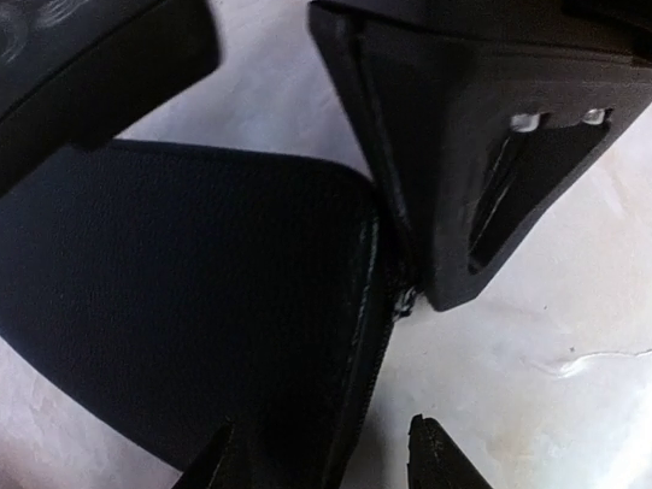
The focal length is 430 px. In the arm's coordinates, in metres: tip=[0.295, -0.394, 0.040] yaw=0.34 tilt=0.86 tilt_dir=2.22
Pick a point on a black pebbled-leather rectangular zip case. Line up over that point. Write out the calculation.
Black pebbled-leather rectangular zip case: pixel (194, 290)
Going straight down, the gripper lands at: (330, 438)
Error right in the image ≈ -0.037 m
Error up in the image ≈ 0.040 m
Image right, in the arm's axes = (cos(yaw), sin(yaw)) = (cos(0.34), sin(0.34)) = (0.943, 0.333)
Image up, in the arm's axes = (-sin(yaw), cos(yaw)) = (-0.333, 0.943)
Move = error right × image right + error up × image up = -0.037 × (0.943, 0.333) + 0.040 × (-0.333, 0.943) = (-0.048, 0.025) m
New position = tip + move = (0.295, -0.394) + (-0.048, 0.025) = (0.247, -0.369) m
Distance to move = √((-0.048)² + 0.025²) = 0.054 m
Already lined up (within 0.02 m)? 0.054 ≥ 0.02, so no
